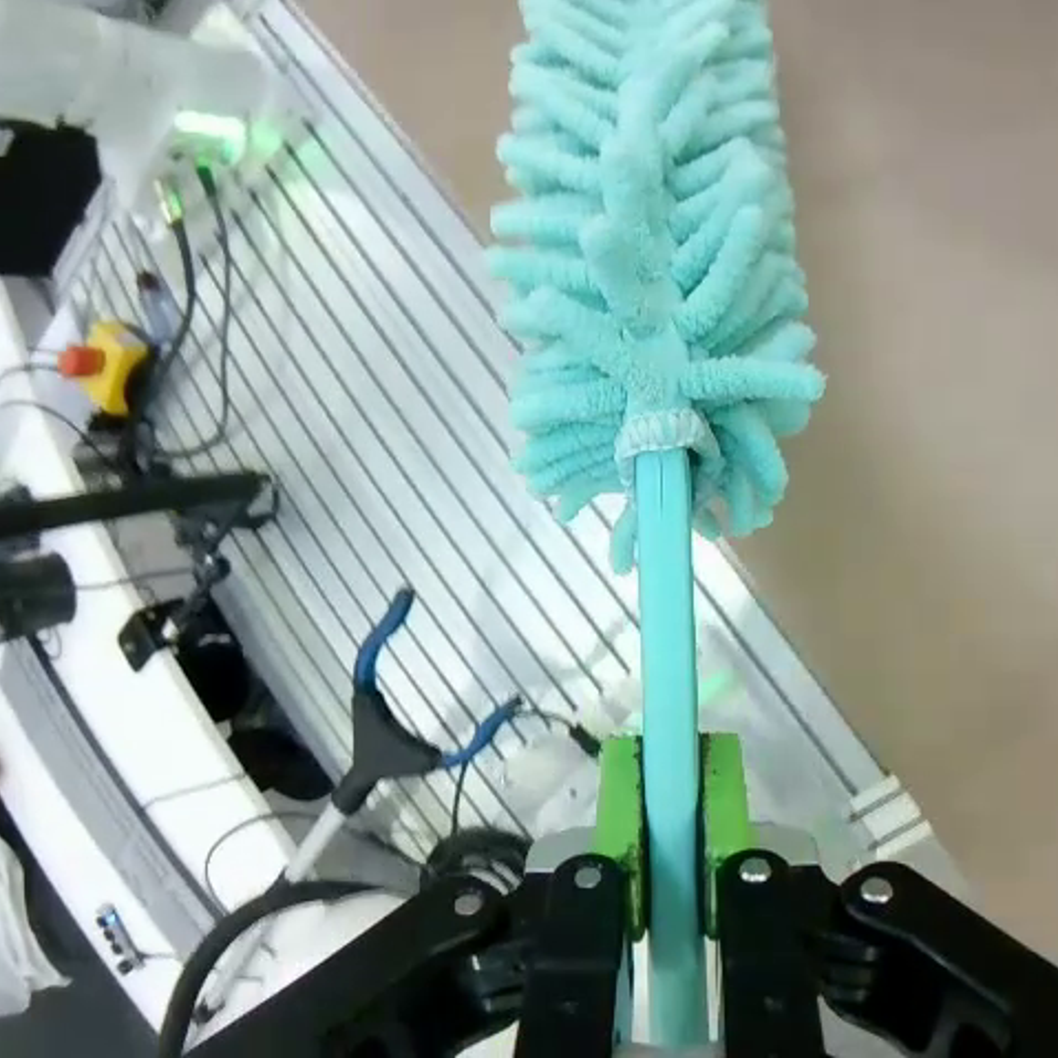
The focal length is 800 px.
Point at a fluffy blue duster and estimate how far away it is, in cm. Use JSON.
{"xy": [643, 252], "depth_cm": 12.9}
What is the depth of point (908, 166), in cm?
35.8
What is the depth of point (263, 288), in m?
0.670
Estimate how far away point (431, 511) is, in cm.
64.6
